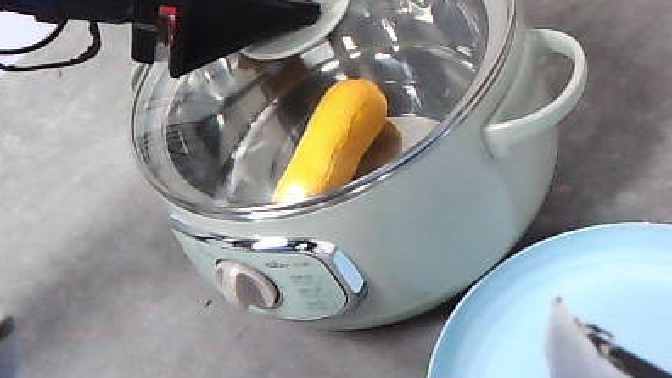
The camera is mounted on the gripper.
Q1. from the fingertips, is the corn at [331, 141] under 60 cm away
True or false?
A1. true

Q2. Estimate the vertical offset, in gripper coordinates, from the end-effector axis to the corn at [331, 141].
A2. down by 6.6 cm

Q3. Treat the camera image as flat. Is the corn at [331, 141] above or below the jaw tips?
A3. above

